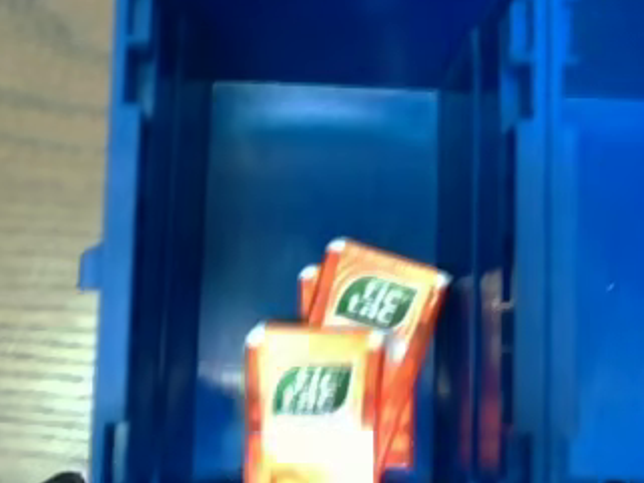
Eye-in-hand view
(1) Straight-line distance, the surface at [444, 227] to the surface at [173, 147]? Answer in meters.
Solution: around 0.094 meters
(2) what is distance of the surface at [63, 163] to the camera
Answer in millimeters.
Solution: around 231 millimeters
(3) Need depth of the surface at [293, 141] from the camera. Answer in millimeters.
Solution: around 234 millimeters
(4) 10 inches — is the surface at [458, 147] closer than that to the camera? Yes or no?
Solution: yes
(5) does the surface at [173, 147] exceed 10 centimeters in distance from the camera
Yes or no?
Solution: yes
